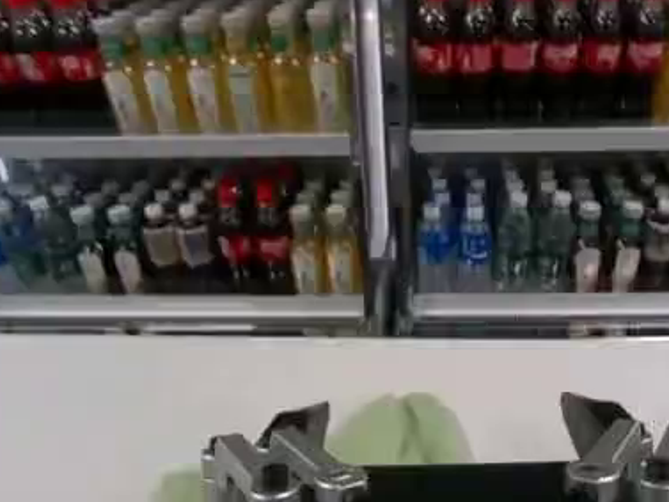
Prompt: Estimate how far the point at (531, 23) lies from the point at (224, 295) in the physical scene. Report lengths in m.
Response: It's about 0.768 m.

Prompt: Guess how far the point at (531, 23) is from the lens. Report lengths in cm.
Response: 96.3 cm or so.

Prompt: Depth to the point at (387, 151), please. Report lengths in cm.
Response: 99.0 cm.

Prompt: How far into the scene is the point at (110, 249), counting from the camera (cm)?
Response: 128.7 cm.

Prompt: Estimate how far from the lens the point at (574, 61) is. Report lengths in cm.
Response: Roughly 96.3 cm from the viewpoint.

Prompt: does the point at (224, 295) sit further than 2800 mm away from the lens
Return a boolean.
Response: false

